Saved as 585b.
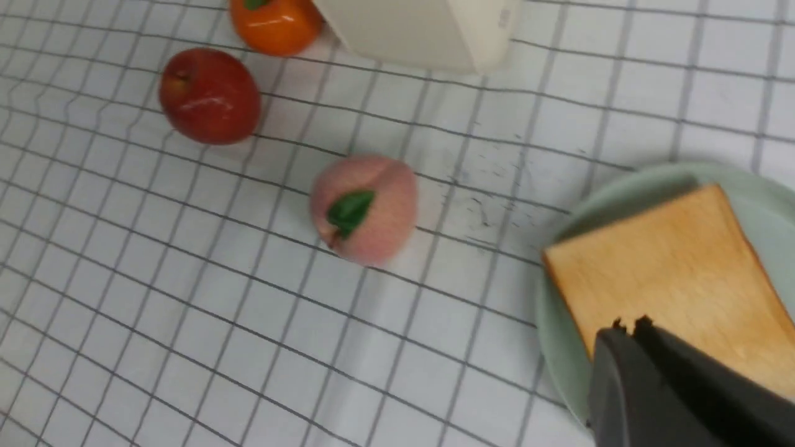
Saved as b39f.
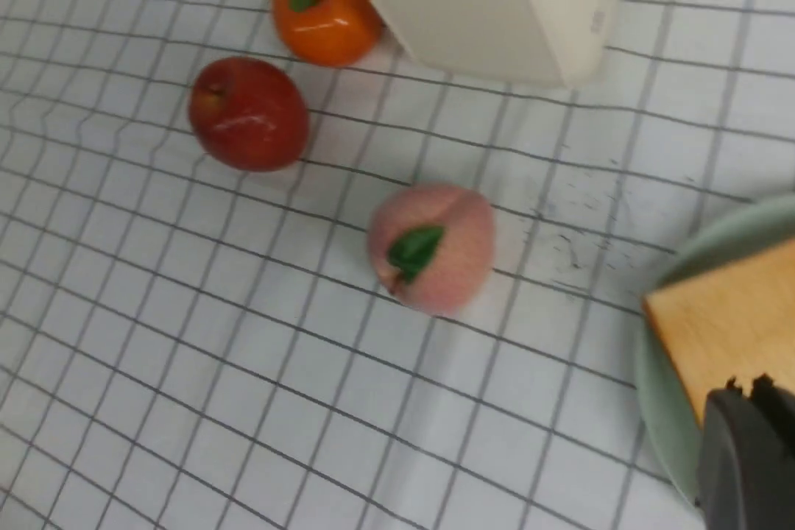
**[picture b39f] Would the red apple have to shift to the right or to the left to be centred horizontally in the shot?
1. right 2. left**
1.

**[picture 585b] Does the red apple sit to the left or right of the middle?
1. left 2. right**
1.

